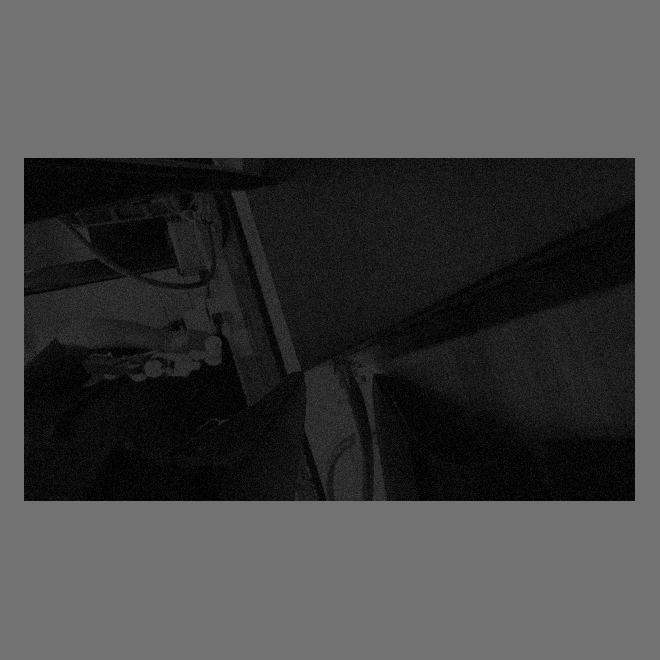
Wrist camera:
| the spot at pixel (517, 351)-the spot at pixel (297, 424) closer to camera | the spot at pixel (517, 351) |
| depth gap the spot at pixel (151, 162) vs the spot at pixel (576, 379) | 0.05 metres |
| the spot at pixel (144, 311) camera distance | 3.91 metres |
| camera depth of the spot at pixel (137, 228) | 4.52 metres |
